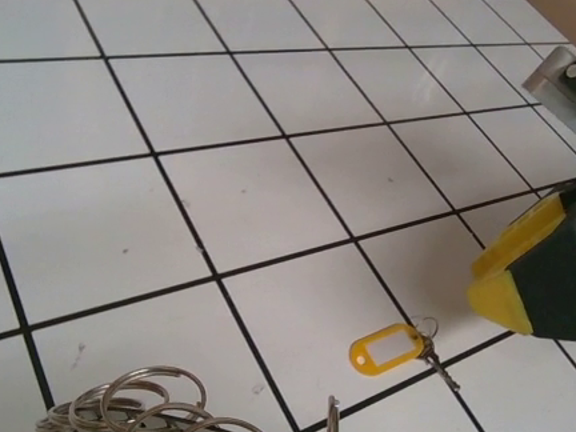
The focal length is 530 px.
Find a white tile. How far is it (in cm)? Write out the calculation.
Pixel: (164, 220)
Opposite edges: (7, 252), (177, 208)
Size in the image = √((177 − 7)² + (252 − 208)²) = 176 px
Actual size ≈ 9.4 cm
Depth = focal length × actual size / size in the image = 530 × 9.4 / 176 = 28.3 cm
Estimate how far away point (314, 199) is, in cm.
36.3
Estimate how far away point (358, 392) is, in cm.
28.8
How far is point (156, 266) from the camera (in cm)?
29.3
